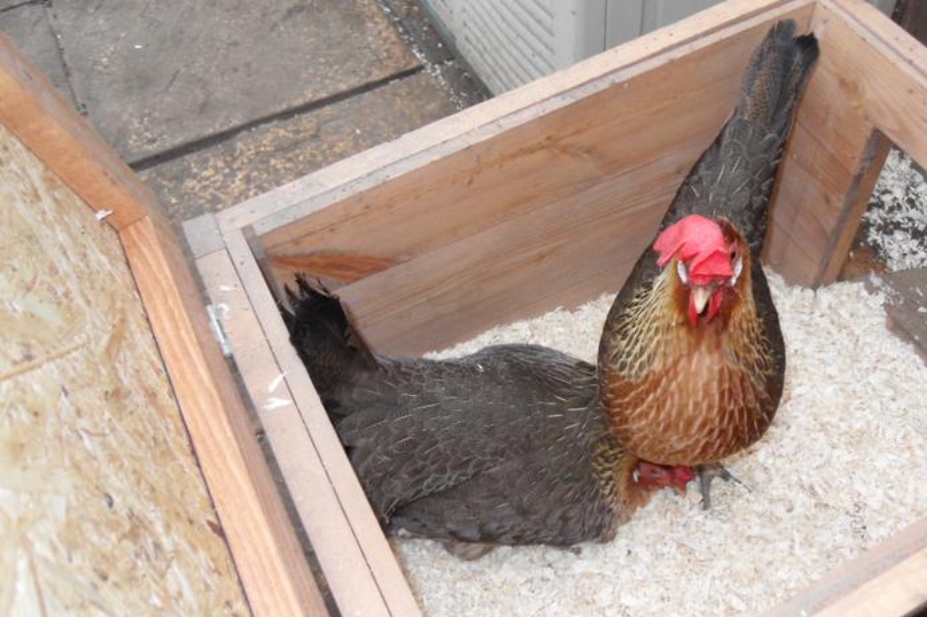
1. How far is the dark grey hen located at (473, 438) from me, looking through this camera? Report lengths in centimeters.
Depth: 101.1 centimetres.
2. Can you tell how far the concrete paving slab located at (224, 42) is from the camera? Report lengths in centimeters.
170.5 centimetres.
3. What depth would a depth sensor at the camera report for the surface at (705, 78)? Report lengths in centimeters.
The depth is 108.8 centimetres.
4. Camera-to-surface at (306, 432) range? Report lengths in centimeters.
It's roughly 83.7 centimetres from the lens.
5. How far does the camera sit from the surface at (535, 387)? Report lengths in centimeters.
Close to 105.5 centimetres.
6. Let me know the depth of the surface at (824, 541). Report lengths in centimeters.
About 109.6 centimetres from the camera.
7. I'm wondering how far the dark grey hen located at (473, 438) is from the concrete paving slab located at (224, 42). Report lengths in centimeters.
Somewhere around 92.5 centimetres.
